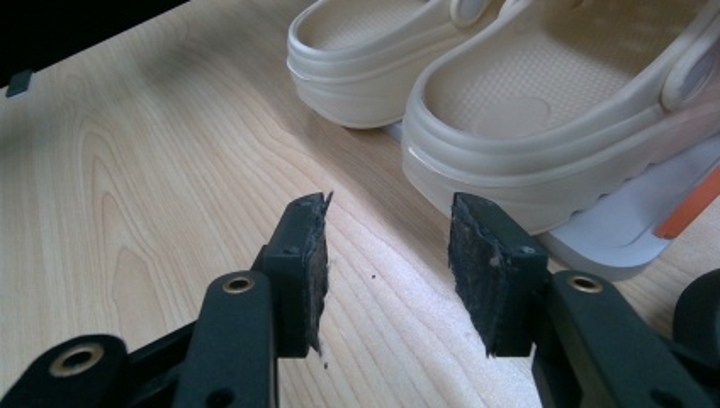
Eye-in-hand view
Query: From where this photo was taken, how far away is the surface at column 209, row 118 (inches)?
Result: 11.4 in.
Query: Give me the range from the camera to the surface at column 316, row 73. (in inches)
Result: I'd say 7.9 in.
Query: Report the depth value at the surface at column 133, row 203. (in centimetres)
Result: Maybe 24.8 cm.
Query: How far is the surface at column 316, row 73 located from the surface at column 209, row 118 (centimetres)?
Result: Just about 13.0 cm.
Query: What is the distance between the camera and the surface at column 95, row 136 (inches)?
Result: It's 12.0 in away.
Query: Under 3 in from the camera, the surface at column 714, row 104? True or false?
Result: False
